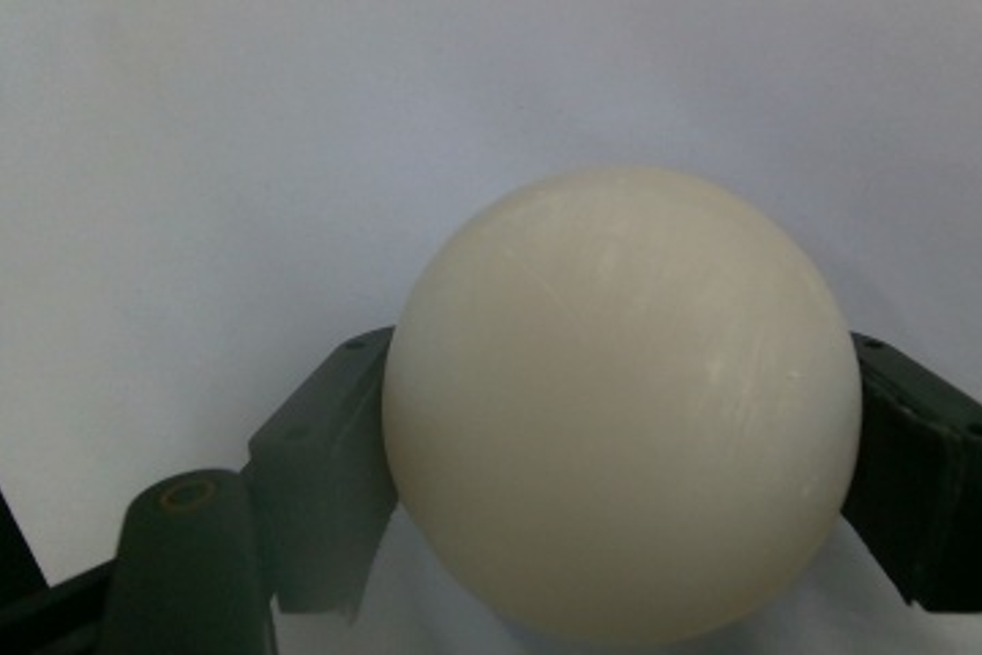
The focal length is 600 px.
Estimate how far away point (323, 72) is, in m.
0.127
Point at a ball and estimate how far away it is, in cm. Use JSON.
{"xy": [623, 394], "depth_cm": 6.6}
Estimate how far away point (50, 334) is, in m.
0.123
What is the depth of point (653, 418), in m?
0.066
